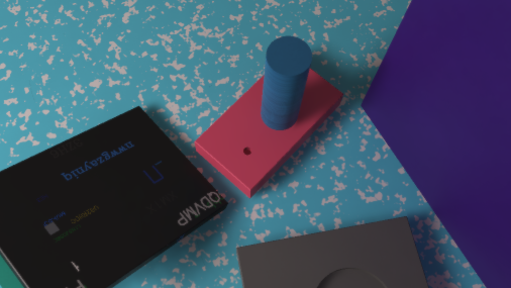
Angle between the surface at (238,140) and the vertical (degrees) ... 90
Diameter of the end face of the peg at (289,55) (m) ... 0.022
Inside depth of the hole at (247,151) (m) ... 0.004
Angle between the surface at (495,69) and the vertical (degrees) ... 0
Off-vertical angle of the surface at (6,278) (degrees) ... 90
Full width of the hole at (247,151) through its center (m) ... 0.005
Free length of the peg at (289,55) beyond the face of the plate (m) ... 0.063
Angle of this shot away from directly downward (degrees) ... 23
